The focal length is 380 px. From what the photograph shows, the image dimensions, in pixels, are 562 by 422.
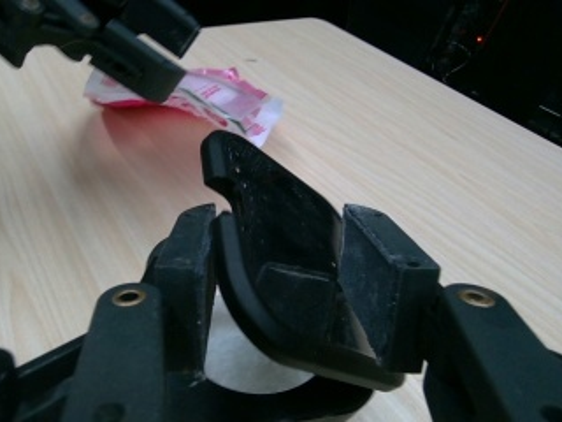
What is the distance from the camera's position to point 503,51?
166.2cm

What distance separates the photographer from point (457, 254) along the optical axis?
29.3 cm

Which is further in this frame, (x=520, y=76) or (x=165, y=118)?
(x=520, y=76)

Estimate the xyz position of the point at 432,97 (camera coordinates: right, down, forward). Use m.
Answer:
(0.186, -0.140, 0.488)

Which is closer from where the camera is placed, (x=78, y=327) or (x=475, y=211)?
(x=78, y=327)

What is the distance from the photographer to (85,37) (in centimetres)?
15.6

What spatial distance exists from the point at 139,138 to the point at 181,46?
4.89 inches

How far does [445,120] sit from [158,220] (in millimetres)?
348

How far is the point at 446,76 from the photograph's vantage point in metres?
1.82

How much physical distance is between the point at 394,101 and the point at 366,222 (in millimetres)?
408

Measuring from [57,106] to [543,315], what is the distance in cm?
41.4

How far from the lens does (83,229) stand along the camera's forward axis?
0.24m

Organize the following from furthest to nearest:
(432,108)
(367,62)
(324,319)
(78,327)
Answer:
(367,62) → (432,108) → (78,327) → (324,319)

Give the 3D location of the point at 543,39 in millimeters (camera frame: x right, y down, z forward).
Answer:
(976, -641, 1511)

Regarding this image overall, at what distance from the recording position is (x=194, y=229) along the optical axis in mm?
86

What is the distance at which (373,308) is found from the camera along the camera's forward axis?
0.09m

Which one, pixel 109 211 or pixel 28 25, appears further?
pixel 109 211

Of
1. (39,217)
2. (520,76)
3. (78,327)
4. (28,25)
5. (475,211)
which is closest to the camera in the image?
(28,25)

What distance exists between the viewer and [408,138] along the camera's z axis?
40.4 cm

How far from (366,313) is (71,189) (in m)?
0.25

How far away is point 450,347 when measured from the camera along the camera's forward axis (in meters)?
0.07

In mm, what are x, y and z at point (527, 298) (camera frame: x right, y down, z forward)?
(167, 59, 275)

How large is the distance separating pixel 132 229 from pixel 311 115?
231 mm
